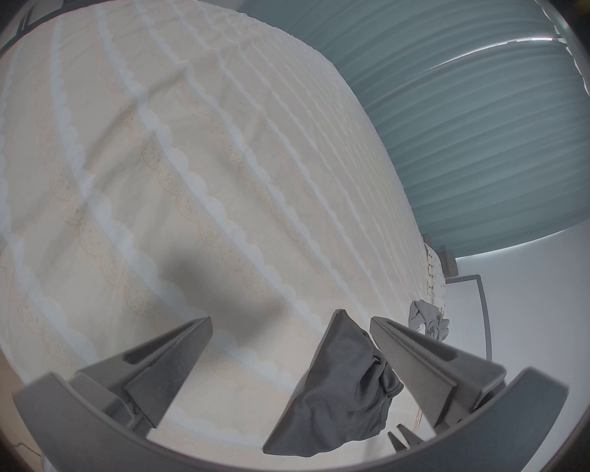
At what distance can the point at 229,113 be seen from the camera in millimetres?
176

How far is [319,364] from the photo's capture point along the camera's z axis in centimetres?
17.7

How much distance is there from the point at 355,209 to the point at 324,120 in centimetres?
23.3

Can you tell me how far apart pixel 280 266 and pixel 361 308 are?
192mm

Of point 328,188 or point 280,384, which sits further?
point 328,188

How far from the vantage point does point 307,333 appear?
0.620 ft

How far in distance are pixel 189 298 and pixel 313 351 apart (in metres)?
0.160

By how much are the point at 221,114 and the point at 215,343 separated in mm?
237

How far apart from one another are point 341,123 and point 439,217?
148.7 cm

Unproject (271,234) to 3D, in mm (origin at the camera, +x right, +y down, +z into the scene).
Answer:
(-25, -2, 185)

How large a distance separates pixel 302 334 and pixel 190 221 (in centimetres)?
16.8

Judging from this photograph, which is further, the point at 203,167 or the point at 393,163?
the point at 393,163

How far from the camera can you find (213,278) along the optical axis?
0.434 feet

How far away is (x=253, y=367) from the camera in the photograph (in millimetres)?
134

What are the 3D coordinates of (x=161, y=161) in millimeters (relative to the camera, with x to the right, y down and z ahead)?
(-114, -64, 117)

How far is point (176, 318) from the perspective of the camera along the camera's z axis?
104 millimetres

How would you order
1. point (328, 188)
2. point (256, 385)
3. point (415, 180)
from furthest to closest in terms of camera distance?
point (415, 180) > point (328, 188) > point (256, 385)

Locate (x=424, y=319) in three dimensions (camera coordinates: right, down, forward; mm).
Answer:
(484, 307, 514)

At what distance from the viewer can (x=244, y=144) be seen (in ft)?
0.605

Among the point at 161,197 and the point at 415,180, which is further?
the point at 415,180

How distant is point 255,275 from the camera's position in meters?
0.161

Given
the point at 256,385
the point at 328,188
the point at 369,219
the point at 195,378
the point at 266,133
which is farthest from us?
the point at 369,219

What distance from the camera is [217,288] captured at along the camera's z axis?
0.133 m
